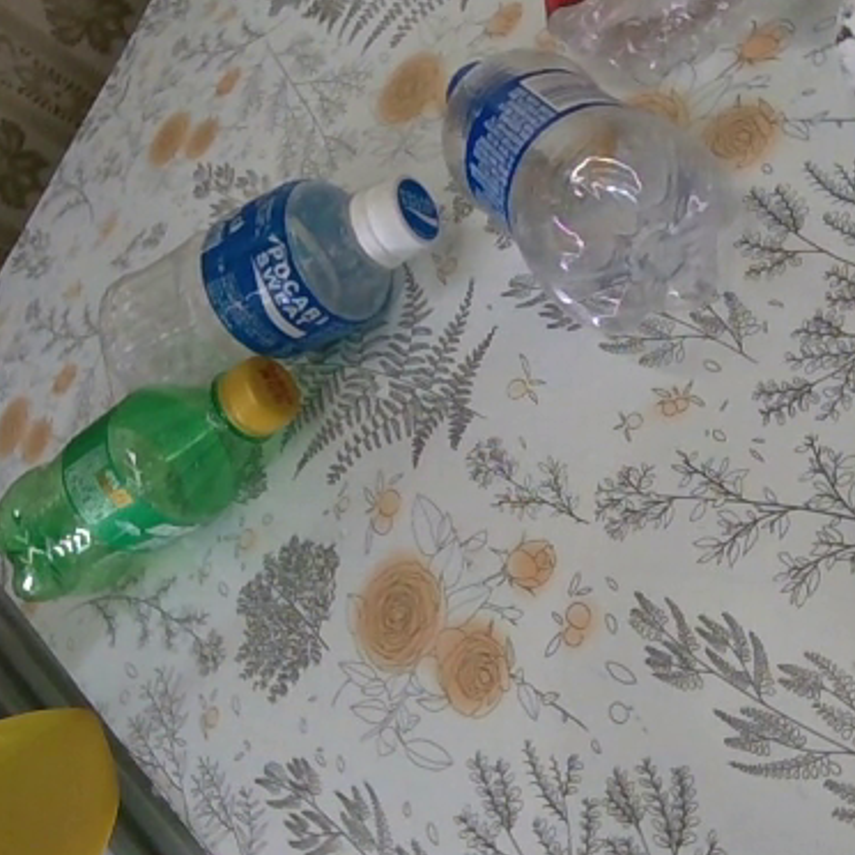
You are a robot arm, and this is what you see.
width across the green bottle @ (155, 470) (millimetres): 57
estimated depth of the green bottle @ (155, 470) (millimetres): 353
the white cap @ (394, 212) physical width (millimetres): 33
